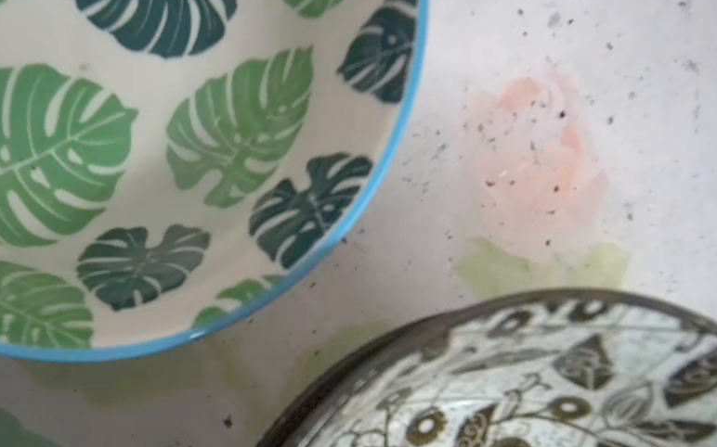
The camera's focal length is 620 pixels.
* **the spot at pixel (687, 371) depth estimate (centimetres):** 13.0
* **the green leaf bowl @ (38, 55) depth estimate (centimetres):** 13.5
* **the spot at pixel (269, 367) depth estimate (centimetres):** 15.7
